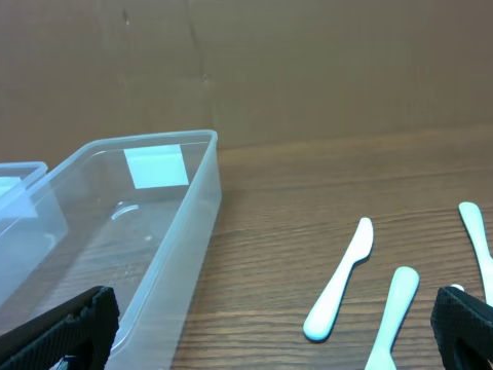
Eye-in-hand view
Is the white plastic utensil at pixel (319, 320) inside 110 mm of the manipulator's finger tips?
Nope

